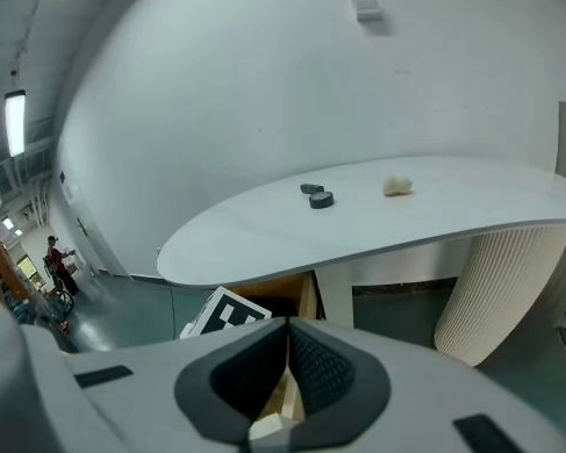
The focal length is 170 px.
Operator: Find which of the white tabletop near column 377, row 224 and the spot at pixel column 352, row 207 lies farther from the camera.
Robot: The spot at pixel column 352, row 207.
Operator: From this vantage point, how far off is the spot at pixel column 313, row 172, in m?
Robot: ~0.671 metres.
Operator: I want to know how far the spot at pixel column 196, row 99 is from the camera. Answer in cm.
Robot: ~67.9 centimetres.
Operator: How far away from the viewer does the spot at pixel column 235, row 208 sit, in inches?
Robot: ~20.4 inches.
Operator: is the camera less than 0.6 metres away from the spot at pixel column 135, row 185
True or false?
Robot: False.
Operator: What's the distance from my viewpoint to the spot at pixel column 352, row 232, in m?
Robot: ~0.233 metres.
